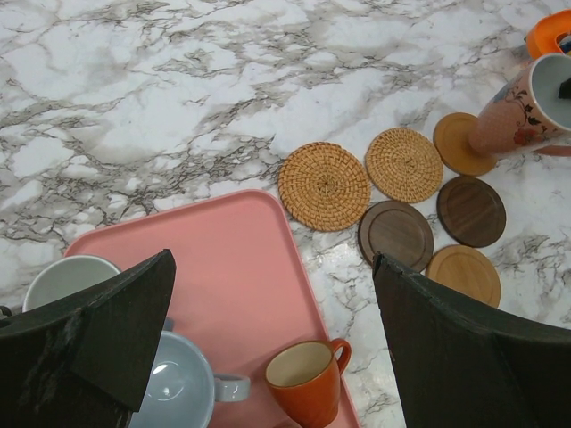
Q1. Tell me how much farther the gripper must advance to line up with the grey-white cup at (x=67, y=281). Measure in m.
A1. 0.05 m along the approach axis.

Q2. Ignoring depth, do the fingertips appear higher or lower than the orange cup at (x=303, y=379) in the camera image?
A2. The fingertips are higher in the camera image.

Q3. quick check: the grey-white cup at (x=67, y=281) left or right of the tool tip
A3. Left for the grey-white cup at (x=67, y=281).

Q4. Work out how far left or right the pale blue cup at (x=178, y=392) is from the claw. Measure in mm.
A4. About 82 mm to the left, I think.

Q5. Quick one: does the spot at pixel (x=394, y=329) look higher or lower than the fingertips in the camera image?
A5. In the camera image, the spot at pixel (x=394, y=329) appears lower than the fingertips.

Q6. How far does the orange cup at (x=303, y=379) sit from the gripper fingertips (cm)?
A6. Close to 19 cm.

